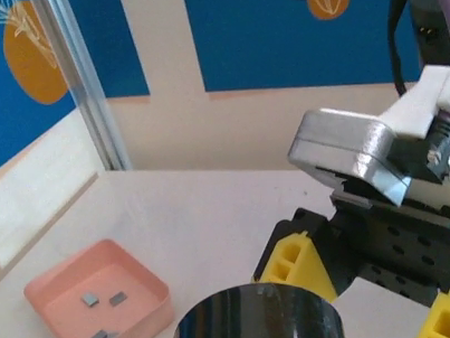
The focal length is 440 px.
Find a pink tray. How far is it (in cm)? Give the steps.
Location: (139, 332)
Edge pixels: (56, 336), (147, 268)
Apparent size = √((147 − 56)² + (336 − 268)²) = 114 px
True size ≈ 13.8 cm
Distance = focal length × true size / apparent size = 440 × 13.8 / 114 = 53.3 cm
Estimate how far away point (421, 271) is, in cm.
22.3
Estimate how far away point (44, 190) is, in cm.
75.0
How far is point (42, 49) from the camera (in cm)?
74.1
